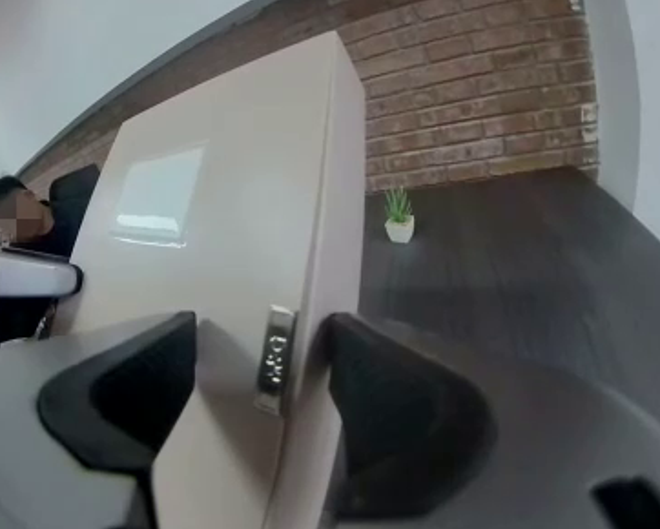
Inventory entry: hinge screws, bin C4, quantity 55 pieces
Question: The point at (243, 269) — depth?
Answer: 10.7 centimeters.

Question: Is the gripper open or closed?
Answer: It is open.

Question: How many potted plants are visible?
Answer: There is one potted plant.

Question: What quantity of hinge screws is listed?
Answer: The entry lists 55 pieces of hinge screws.

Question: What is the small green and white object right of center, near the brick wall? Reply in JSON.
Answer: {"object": "small potted plant"}

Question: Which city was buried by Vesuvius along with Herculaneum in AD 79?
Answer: Pompeii

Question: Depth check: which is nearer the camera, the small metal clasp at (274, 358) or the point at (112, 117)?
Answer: That would be the small metal clasp at (274, 358).

